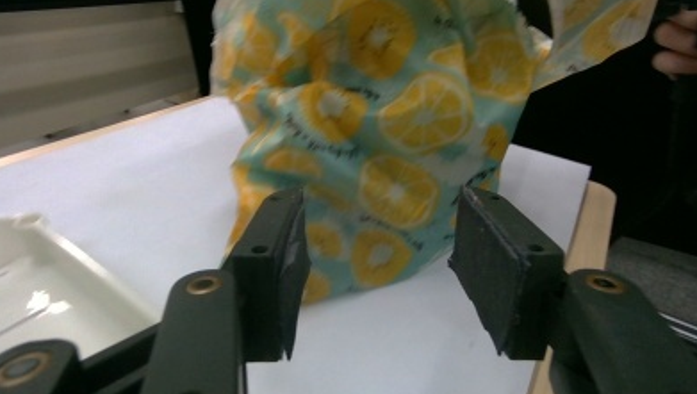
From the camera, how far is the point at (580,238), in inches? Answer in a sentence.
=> Looking through the camera, the point at (580,238) is about 14.0 inches away.
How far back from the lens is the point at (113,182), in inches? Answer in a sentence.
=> In camera coordinates, the point at (113,182) has a depth of 14.8 inches.
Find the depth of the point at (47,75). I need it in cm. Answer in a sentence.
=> From the lens, the point at (47,75) is about 131.4 centimeters away.
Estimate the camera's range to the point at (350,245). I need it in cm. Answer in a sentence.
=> From the viewpoint of this photo, the point at (350,245) is 25.6 centimeters away.
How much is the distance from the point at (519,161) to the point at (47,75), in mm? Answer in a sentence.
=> The distance from the point at (519,161) to the point at (47,75) is 1555 millimeters.
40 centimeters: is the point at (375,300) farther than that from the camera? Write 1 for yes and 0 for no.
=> 0
